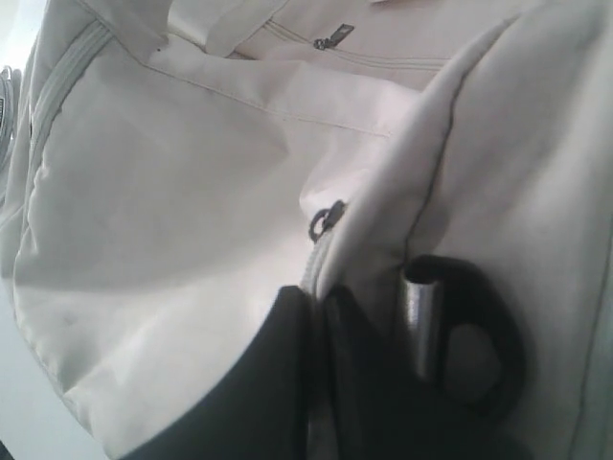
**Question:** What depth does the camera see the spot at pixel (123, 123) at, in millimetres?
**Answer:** 343 mm

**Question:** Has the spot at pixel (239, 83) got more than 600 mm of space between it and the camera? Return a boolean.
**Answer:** False

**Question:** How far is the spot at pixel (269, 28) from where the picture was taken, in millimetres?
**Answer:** 390 mm

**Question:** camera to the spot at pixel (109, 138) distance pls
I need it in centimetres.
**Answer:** 34.3 cm

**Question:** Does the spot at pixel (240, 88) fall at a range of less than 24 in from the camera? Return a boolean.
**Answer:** True

